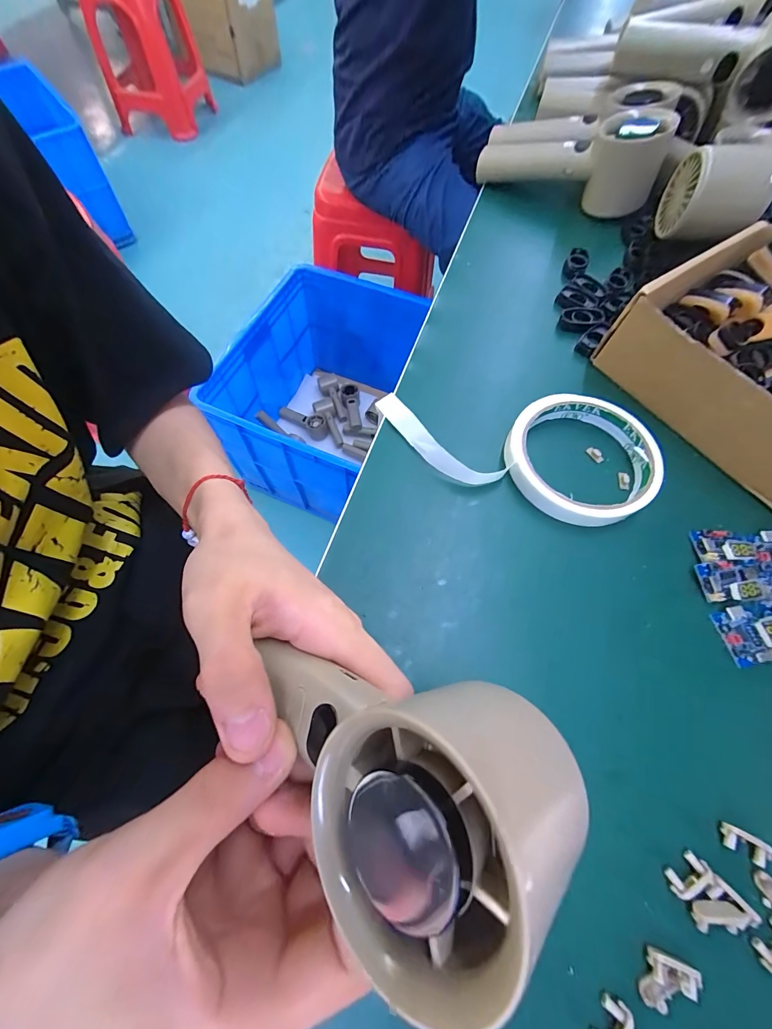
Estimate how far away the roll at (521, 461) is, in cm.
24.8
